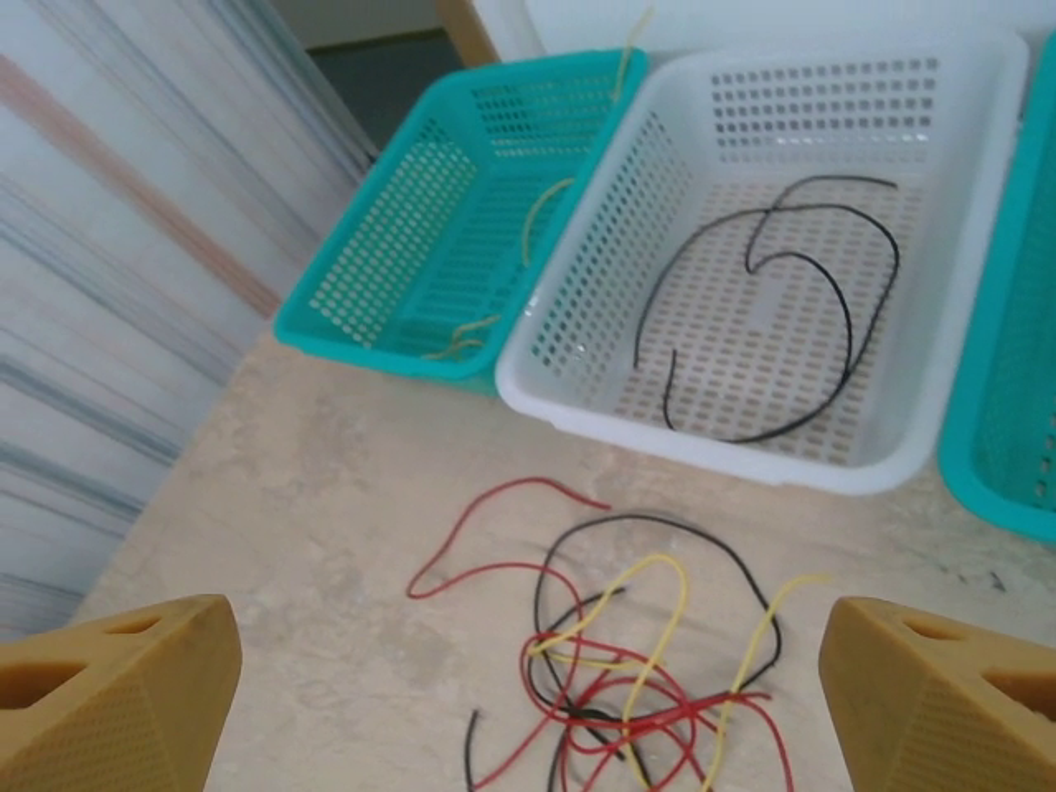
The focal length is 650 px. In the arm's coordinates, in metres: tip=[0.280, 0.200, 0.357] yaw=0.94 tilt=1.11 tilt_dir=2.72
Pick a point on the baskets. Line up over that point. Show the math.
Baskets: at (710, 443)
Where the gripper would land: (775, 779)
Offset right in the picture ≈ 0.006 m (measured in the arm's xy plane; from this camera angle, the point appears left of the landing spot)
Offset up in the picture ≈ 0.154 m
Picture right, in the arm's axes = (cos(yaw), sin(yaw)) = (cos(0.94), sin(0.94)) = (0.590, 0.808)
Picture up, in the arm's axes = (-sin(yaw), cos(yaw)) = (-0.808, 0.590)
Move = offset right × picture right + offset up × picture up = 0.006 × (0.590, 0.808) + 0.154 × (-0.808, 0.590) = (-0.121, 0.096) m
Goal = tip + move = (0.280, 0.200) + (-0.121, 0.096) = (0.159, 0.296) m
Distance to move = √((-0.121)² + 0.096²) = 0.154 m
Lined up already (within 0.02 m)? 0.154 ≥ 0.02, so no
